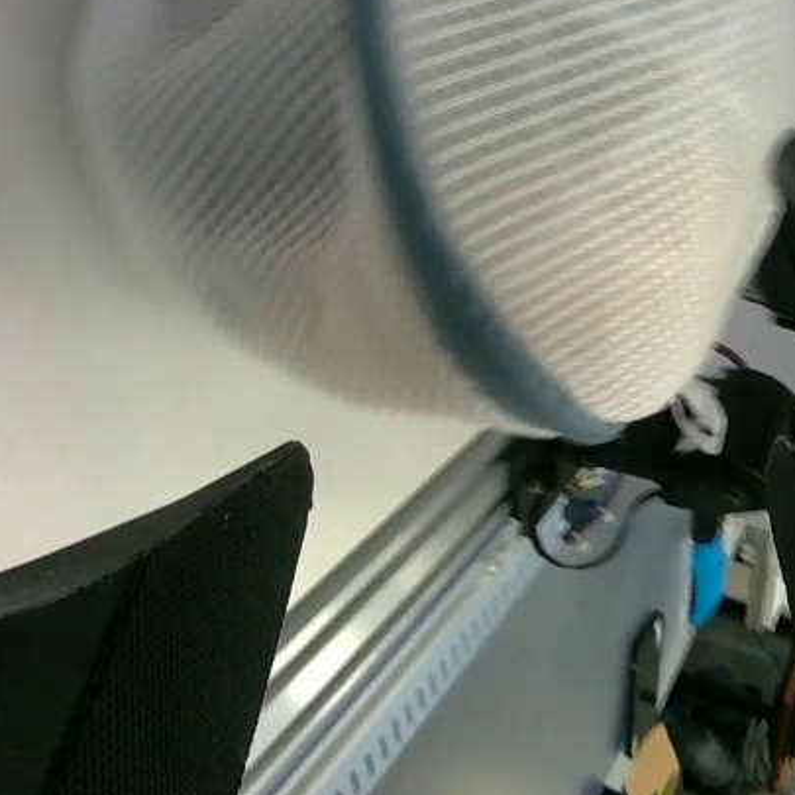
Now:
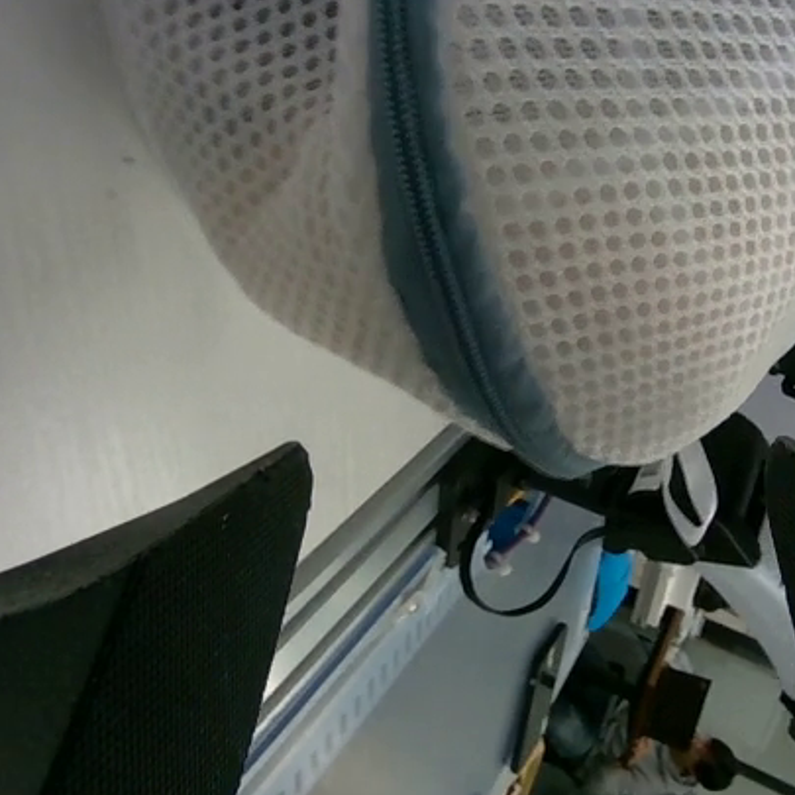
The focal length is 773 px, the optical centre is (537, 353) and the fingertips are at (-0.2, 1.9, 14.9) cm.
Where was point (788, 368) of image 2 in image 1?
[771, 304]
